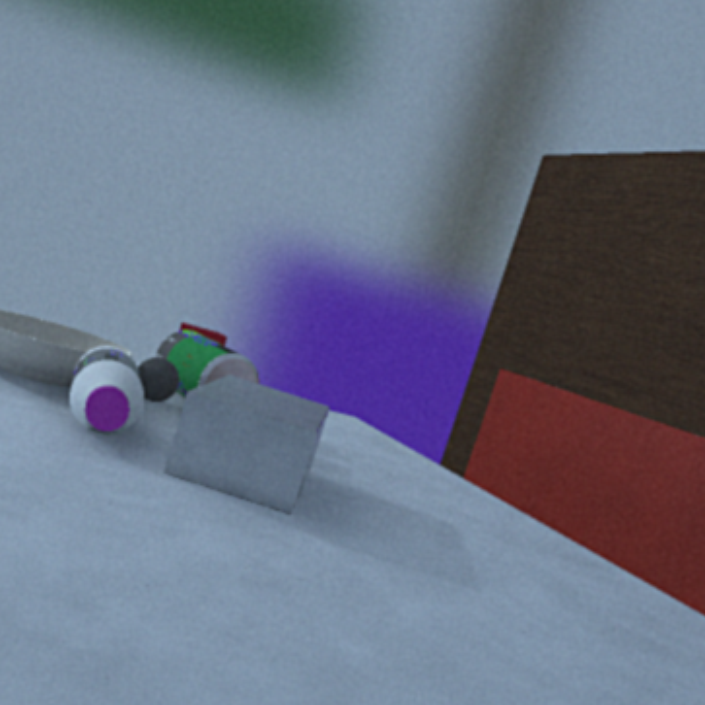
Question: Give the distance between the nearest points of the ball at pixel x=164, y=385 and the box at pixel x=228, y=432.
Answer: 0.10 m

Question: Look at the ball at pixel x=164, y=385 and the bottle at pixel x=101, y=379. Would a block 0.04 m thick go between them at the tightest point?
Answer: Yes

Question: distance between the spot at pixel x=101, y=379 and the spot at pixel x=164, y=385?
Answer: 0.20 m

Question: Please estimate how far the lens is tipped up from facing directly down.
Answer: 87°

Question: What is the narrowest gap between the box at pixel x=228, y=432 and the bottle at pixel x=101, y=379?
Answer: 0.04 m

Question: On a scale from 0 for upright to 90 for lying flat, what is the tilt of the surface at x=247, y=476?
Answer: 0°

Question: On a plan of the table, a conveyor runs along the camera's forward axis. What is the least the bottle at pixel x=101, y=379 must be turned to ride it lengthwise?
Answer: 18°

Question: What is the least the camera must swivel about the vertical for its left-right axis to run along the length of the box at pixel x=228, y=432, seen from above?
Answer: 88°

